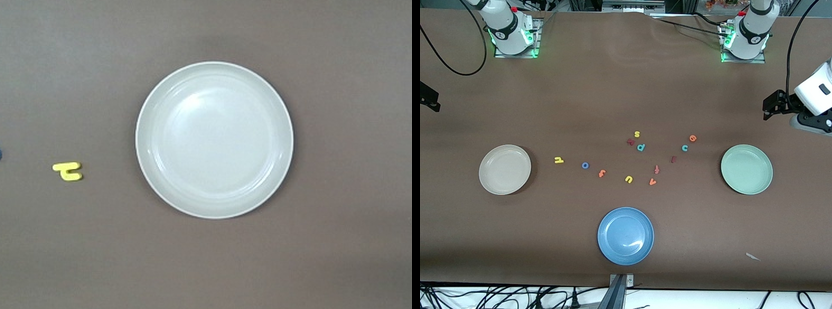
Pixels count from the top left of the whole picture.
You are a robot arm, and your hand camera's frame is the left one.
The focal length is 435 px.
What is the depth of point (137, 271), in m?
0.596
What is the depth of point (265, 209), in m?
0.584
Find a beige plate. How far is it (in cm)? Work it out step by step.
Pixel: (214, 139)
Edges: (136, 140), (294, 140)
Apparent size = 294 - 136 = 158 px
Physical size ≈ 19.9 cm
Distance = focal length × physical size / apparent size = 435 × 19.9 / 158 = 54.8 cm
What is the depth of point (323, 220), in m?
0.587
